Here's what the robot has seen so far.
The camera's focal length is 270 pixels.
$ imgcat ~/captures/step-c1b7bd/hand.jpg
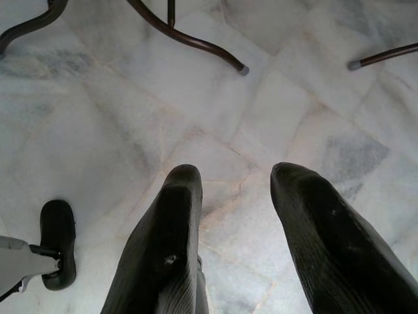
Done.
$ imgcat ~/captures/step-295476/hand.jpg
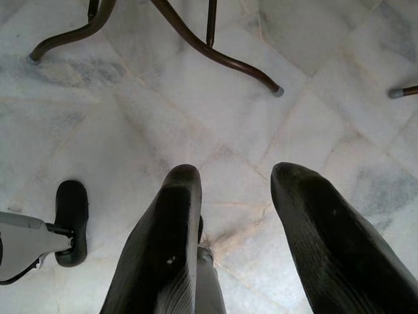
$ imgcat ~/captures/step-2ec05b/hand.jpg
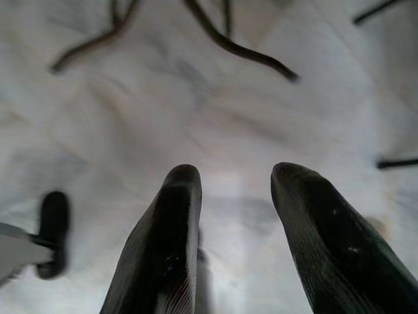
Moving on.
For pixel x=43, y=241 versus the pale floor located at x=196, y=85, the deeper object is the pale floor located at x=196, y=85.
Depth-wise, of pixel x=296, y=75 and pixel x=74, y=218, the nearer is pixel x=74, y=218.
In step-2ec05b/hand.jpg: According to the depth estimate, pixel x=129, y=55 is 705 millimetres from the camera.
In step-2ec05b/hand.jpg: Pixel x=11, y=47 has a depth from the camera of 745 millimetres.
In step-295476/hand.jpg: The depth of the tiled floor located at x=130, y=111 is 653 millimetres.
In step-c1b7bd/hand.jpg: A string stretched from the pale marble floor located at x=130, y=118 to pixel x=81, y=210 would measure 248 millimetres.
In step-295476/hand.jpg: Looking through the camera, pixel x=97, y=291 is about 603 millimetres away.
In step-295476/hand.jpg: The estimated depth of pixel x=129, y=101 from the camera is 655 millimetres.
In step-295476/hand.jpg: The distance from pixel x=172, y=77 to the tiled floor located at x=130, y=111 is 136 millimetres.
